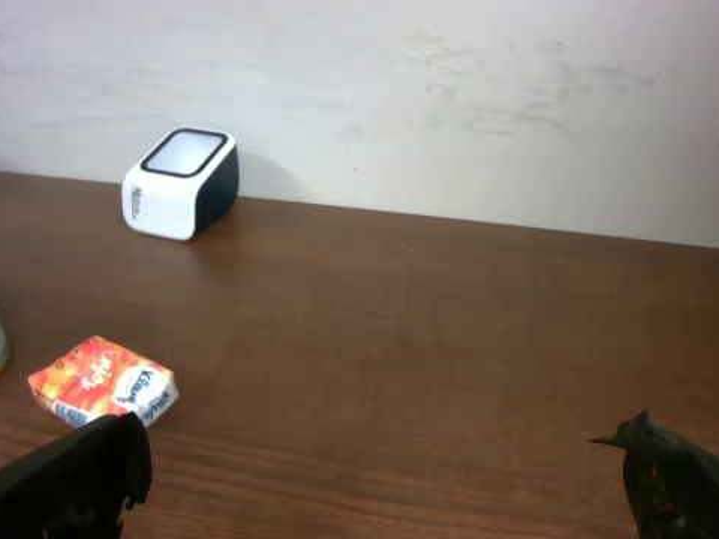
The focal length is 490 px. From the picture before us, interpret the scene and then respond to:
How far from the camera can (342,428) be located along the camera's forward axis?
315mm

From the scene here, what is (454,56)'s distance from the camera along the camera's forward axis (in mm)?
527

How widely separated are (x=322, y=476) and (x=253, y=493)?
0.04 metres

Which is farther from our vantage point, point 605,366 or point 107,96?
point 107,96

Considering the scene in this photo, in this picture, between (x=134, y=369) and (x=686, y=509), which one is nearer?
(x=686, y=509)

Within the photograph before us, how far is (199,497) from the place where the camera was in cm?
26.7

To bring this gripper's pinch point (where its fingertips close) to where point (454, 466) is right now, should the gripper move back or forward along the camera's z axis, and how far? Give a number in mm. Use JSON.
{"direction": "forward", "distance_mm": 198}

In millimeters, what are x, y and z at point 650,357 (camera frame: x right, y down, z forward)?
(244, 73, 398)

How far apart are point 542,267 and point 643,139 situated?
191 mm

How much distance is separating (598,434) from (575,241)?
31.4 cm

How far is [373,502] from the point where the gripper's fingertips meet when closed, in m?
0.20

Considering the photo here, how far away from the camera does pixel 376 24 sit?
523 millimetres

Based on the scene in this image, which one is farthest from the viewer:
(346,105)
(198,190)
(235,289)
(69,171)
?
(69,171)

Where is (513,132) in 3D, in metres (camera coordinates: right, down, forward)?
(0.179, -0.159, 0.558)

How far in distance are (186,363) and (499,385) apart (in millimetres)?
232

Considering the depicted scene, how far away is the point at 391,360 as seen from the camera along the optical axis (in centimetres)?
37.5

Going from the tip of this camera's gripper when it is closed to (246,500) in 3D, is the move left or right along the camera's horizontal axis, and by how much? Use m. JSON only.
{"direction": "left", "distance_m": 0.064}

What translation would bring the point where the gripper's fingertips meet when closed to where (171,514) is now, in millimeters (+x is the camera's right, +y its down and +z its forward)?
(-102, 95, 163)

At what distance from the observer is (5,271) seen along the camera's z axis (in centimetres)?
45.6

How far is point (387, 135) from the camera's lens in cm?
58.0

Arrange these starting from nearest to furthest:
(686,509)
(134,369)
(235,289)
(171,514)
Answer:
(686,509)
(171,514)
(134,369)
(235,289)

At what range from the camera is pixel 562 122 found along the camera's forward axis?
0.54 metres

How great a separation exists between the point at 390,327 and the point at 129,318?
8.50 inches

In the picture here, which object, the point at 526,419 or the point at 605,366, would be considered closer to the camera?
the point at 526,419

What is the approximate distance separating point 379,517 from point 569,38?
19.46 inches

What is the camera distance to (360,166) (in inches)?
23.80

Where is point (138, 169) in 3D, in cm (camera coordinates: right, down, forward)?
(-23.6, -10.7, 52.4)
